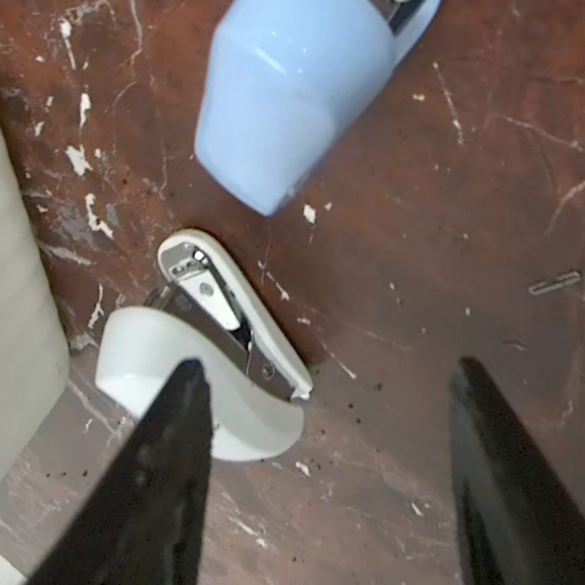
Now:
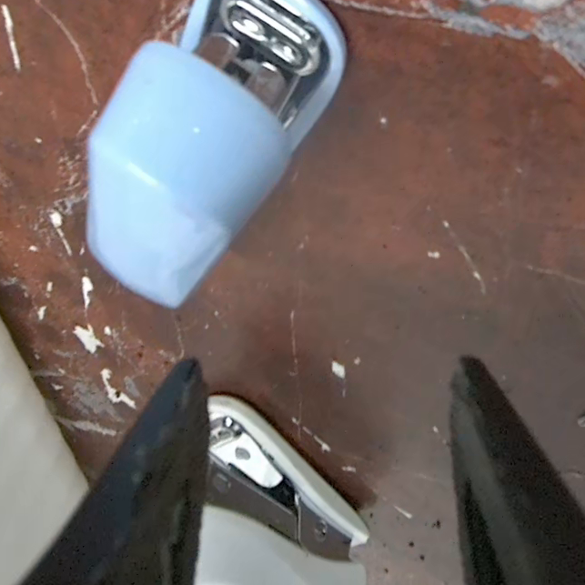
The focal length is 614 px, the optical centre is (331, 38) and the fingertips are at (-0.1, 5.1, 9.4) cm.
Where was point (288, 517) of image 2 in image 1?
[241, 352]
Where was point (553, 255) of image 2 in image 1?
[533, 108]
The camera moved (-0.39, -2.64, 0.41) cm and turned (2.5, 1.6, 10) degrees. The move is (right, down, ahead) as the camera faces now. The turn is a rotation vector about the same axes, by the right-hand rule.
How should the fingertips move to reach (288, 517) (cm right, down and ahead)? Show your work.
Same point in image 1: (241, 352)
Lens distortion: small, but non-square pixels can throw off triangulation
Estimated depth ≈ 16.7 cm
Right of the camera ≈ -1.2 cm
Down from the camera ≈ 12.2 cm
Offset = (right, down, depth) − fingertips = (-1.2, 12.2, 16.7) − (-0.1, 5.1, 9.4) = (-1.1, 7.1, 7.3) cm
Would the fingertips close on that exact spot? no
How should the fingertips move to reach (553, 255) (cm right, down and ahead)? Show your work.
Same point in image 1: (533, 108)
Lens distortion: small
Corrected for the turn = (533, 108) rotated by (-2.5, -1.6, -10) degrees = (526, 100)
Disparity in y = 100 − 255 = -155 px
Pixels from centre = 100 − 38 = 62 px
Depth = (focal length × move down − pixels from centre × move ahead) ÷ disparity = (614 × (-2.64) − 62 × 0.41) ÷ (-155) = (-1620.96 − 25.42) ÷ (-155) = -1646.38 ÷ (-155) = 10.6 cm
Right of the camera ≈ 3.8 cm
Down from the camera ≈ 3.5 cm
Offset = (right, down, depth) − fingertips = (3.8, 3.5, 10.6) − (-0.1, 5.1, 9.4) = (3.9, -1.6, 1.2) cm
Would the fingertips close on that exact spot? no
